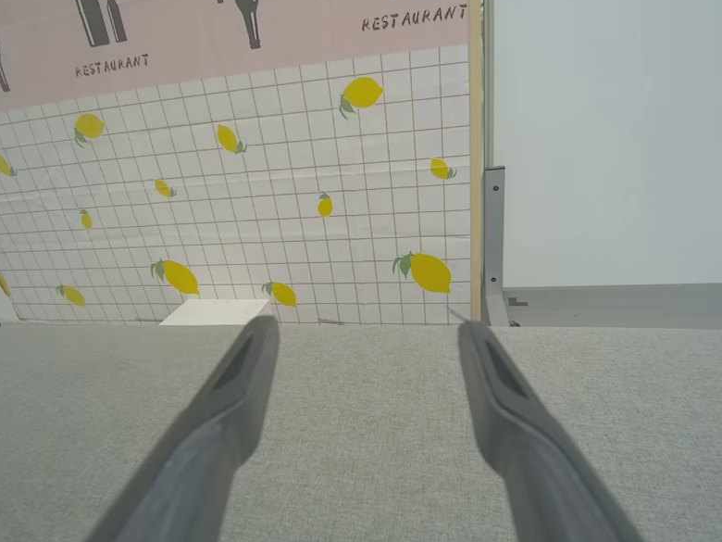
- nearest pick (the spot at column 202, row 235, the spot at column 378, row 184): The spot at column 378, row 184
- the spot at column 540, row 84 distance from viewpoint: 87.4 cm
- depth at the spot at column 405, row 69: 78.3 cm
